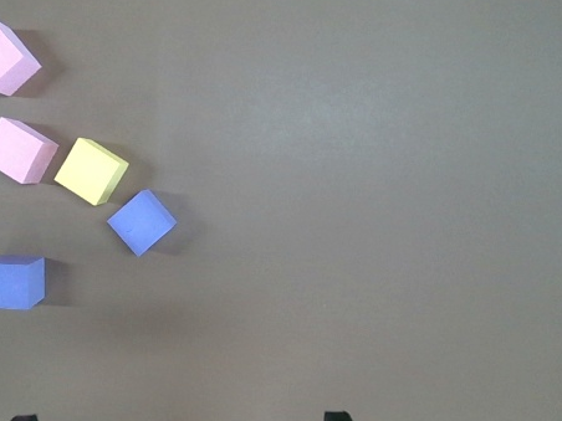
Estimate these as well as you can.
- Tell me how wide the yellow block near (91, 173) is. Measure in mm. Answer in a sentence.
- The width of the yellow block near (91, 173) is 68 mm.
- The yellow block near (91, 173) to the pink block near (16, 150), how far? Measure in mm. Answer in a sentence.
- The vector from the yellow block near (91, 173) to the pink block near (16, 150) has a length of 97 mm.
